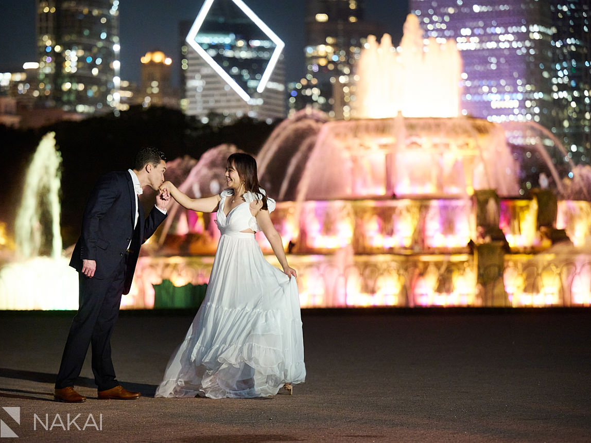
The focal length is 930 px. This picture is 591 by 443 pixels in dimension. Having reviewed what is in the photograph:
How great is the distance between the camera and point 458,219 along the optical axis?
19856 millimetres

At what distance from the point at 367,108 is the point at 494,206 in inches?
350

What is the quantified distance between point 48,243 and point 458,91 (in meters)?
14.4

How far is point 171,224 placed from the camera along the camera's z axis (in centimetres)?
2658

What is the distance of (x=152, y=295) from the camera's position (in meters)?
17.1

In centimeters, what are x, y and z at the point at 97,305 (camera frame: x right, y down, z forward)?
(-148, 63, 698)

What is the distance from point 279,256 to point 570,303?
10.6 meters

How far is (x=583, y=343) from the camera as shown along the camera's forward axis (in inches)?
412

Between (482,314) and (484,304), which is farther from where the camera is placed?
(484,304)

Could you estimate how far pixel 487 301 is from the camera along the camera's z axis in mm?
16543

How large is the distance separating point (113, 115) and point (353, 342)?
4939cm

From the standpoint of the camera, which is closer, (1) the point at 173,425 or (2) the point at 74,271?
(1) the point at 173,425

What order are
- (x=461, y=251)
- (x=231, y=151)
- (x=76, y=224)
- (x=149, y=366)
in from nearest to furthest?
(x=149, y=366)
(x=461, y=251)
(x=76, y=224)
(x=231, y=151)

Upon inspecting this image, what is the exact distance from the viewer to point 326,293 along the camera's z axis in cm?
1722

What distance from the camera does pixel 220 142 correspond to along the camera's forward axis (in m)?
61.2

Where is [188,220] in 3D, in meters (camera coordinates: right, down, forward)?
(-2.78, -0.03, 24.17)

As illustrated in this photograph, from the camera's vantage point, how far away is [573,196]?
125 ft

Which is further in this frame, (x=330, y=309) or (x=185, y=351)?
(x=330, y=309)

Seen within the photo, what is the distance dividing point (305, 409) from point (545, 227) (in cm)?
1412

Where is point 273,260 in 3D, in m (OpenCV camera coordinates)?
(-0.40, 0.72, 17.19)

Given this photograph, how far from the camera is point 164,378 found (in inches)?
282

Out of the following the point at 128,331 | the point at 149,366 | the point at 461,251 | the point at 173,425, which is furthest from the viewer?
the point at 461,251

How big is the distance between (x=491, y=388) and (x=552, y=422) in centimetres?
145
